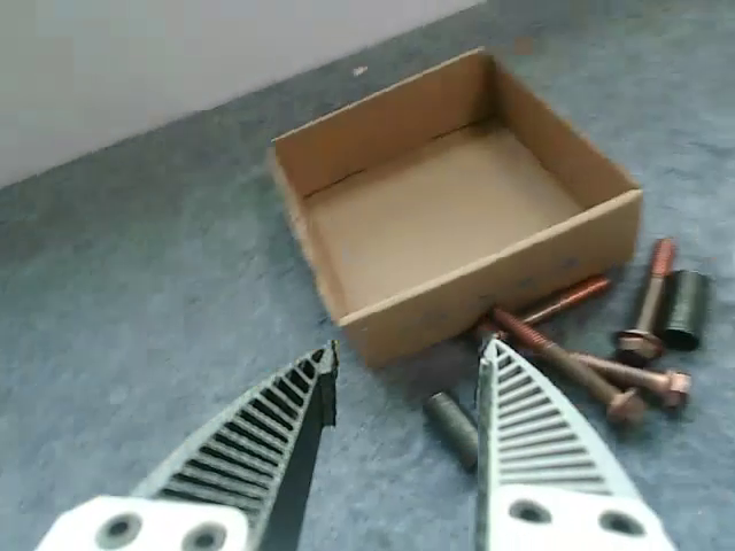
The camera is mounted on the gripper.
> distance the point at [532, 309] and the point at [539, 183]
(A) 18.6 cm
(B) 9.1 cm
B
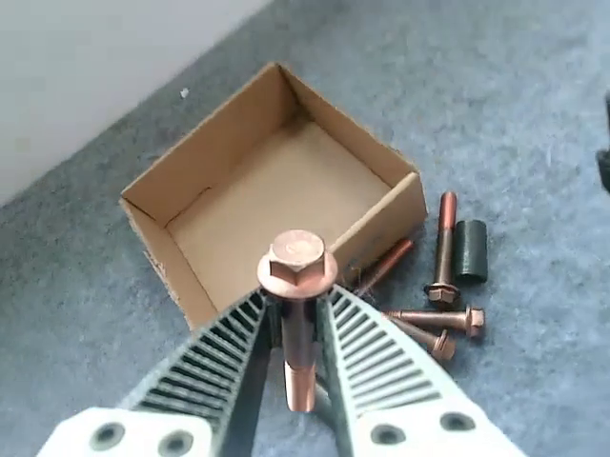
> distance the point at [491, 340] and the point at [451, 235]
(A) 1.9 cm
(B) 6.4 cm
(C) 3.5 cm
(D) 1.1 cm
B
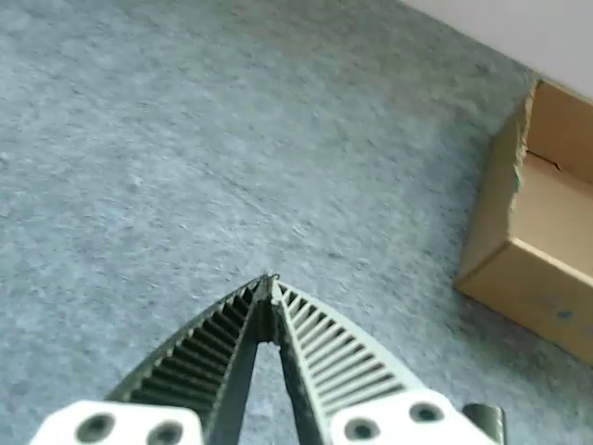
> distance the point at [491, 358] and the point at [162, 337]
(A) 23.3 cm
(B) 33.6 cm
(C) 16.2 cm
C
